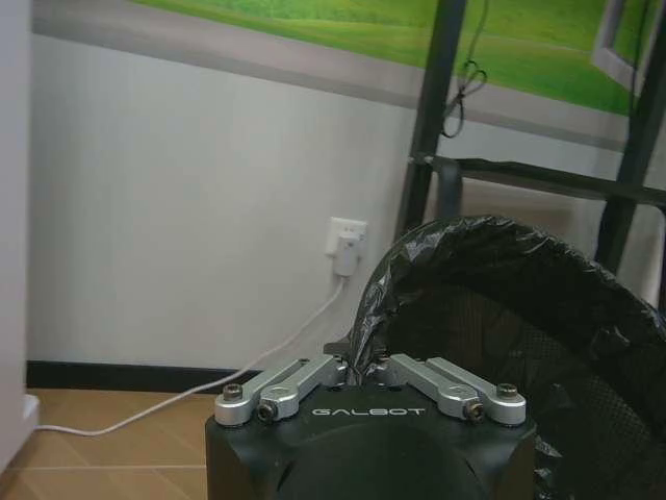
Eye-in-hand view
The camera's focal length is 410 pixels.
Calculate the distance from the bin at pixel column 520, row 332 to pixel column 111, row 184.
A) 51.0 centimetres
B) 79.4 centimetres
C) 21.0 centimetres
D) 32.7 centimetres
Answer: B
Calculate the distance from pixel column 602, row 209 to pixel column 510, row 286.
A) 45.6 centimetres
B) 10.1 centimetres
C) 21.5 centimetres
D) 97.1 centimetres
Answer: D
Calculate the distance from pixel column 407, row 248 to pixel column 261, row 309.
A) 74.0 centimetres
B) 152.4 centimetres
Answer: A
Calculate the distance from pixel column 214, row 275 to pixel column 531, row 143.
A) 112.7 centimetres
B) 39.4 centimetres
C) 79.4 centimetres
D) 55.9 centimetres
Answer: C
i need the depth for the bin at pixel column 520, row 332
A) 47.5 centimetres
B) 28.6 centimetres
Answer: B
Does pixel column 214, row 275 lie farther from the camera than pixel column 407, row 248?
A) No
B) Yes
Answer: B
Can you see whether pixel column 531, row 143 or pixel column 111, row 184 is farther from the camera?
A) pixel column 531, row 143
B) pixel column 111, row 184
Answer: A
